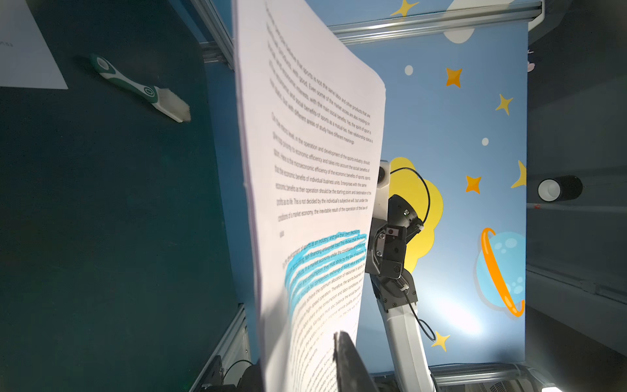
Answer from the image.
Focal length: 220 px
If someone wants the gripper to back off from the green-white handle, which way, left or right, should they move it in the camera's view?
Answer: right
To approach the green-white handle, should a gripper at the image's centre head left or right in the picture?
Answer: left
